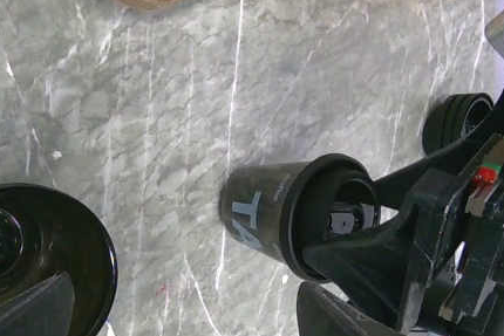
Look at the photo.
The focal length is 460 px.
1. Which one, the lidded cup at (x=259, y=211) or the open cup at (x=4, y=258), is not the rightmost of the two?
the open cup
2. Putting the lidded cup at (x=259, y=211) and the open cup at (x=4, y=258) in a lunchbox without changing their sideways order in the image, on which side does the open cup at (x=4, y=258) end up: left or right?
left
